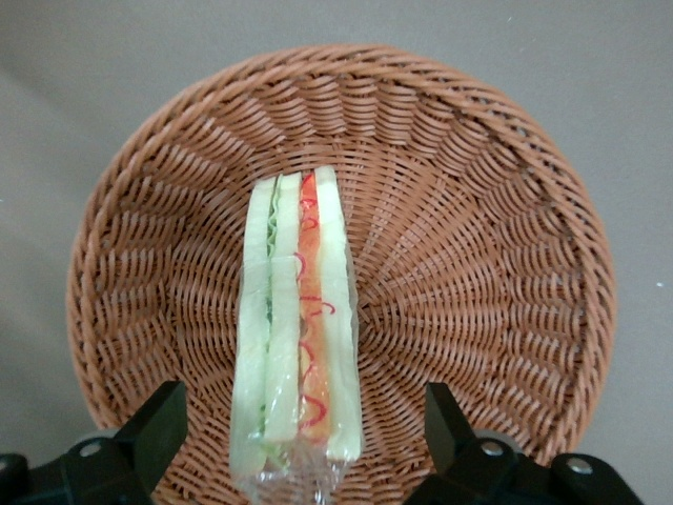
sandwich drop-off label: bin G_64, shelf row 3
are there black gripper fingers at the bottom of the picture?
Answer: yes, there are two
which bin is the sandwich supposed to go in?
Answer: it should go in bin G_64.
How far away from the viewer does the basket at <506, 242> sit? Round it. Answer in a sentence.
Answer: The basket at <506, 242> lies at roughly 25 cm from the camera.
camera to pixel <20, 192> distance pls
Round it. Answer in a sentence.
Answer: Pixel <20, 192> appears at a camera distance of 26 cm.
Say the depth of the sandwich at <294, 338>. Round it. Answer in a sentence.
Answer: Measured from the camera, the sandwich at <294, 338> is 17 cm away.
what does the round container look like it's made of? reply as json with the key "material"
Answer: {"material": "wicker"}
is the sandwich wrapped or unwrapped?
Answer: the sandwich is wrapped in clear plastic.
